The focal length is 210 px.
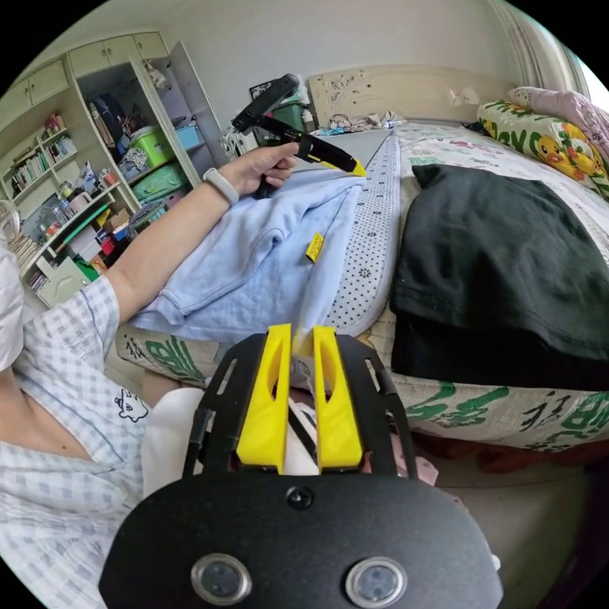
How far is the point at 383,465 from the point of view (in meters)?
0.05

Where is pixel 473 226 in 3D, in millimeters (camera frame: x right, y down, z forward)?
(224, -111, 230)

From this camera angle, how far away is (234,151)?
84.22 inches

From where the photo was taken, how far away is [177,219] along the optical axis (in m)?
0.32

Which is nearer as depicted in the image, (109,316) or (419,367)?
(419,367)

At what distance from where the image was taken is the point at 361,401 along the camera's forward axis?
0.07 m

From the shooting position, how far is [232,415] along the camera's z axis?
2.60 inches

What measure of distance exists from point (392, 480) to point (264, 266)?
0.869 feet

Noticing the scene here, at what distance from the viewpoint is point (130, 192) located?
1.78m

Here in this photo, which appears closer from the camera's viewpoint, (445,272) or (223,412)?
(223,412)

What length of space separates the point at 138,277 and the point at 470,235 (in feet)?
1.66

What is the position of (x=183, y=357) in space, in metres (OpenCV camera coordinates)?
(-0.247, 0.102, 0.388)

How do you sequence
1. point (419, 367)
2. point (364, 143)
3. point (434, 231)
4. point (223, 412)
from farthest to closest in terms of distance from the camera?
point (364, 143)
point (434, 231)
point (419, 367)
point (223, 412)

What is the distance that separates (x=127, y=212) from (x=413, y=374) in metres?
2.99

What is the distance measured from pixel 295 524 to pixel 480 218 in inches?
14.92

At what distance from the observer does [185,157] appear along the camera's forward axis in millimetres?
2203

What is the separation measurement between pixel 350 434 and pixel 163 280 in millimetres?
402

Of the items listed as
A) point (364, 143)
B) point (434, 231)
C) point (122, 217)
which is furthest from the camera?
point (122, 217)

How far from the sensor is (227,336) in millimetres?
284

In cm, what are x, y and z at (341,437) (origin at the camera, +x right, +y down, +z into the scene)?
(1.2, 4.2, 6.0)

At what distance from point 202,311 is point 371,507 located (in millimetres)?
314

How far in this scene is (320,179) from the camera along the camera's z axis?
40.4cm
